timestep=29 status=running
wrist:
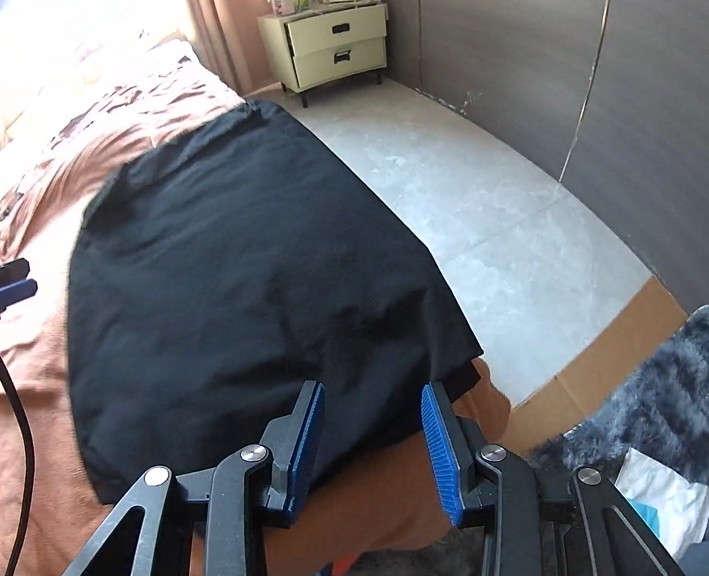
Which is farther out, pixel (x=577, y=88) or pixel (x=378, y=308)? pixel (x=577, y=88)
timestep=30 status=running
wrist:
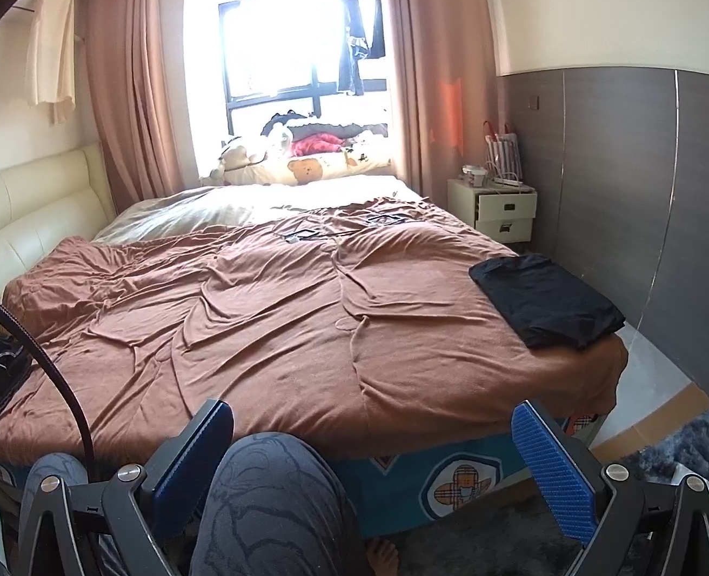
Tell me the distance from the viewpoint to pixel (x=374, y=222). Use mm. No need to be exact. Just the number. 919
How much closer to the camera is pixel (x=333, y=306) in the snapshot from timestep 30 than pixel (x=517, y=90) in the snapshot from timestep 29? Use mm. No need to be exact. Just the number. 235
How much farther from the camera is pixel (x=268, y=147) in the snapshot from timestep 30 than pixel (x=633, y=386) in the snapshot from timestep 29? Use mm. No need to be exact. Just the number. 943
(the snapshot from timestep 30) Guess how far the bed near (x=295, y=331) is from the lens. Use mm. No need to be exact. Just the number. 539
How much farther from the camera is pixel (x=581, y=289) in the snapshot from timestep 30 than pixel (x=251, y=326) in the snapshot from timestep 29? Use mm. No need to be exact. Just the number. 371
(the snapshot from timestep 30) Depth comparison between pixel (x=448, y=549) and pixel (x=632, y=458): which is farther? pixel (x=632, y=458)
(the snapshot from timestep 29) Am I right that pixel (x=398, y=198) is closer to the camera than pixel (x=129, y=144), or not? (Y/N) N
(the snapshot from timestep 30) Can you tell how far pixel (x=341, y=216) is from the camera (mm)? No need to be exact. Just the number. 992
